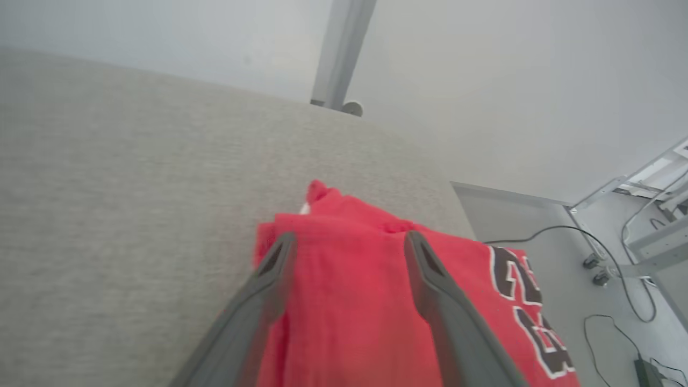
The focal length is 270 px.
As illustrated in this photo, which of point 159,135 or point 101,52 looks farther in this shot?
point 101,52

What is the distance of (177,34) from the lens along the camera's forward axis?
1.192ft

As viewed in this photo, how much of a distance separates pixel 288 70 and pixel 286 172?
0.917ft

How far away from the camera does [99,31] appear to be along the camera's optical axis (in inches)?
13.23

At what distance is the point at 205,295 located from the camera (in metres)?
0.155

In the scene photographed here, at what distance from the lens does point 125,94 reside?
9.22 inches

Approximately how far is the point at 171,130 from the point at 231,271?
5.49 inches

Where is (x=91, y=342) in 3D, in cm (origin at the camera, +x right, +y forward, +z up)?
(-12.2, 12.2, -7.3)

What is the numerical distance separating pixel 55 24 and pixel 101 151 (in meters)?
0.298

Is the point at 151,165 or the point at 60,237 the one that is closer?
the point at 60,237

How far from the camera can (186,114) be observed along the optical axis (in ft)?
0.799

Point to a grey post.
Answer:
(341, 54)

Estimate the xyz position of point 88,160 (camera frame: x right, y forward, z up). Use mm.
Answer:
(-179, 179, 23)

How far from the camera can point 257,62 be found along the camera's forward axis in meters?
0.421

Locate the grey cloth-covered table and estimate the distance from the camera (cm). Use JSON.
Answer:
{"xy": [108, 188], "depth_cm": 17.2}

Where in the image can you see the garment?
(349, 312)

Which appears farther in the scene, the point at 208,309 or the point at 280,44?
the point at 280,44

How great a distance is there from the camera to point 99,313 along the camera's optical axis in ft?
0.426

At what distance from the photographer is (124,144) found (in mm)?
198

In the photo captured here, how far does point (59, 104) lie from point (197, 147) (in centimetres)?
11.4
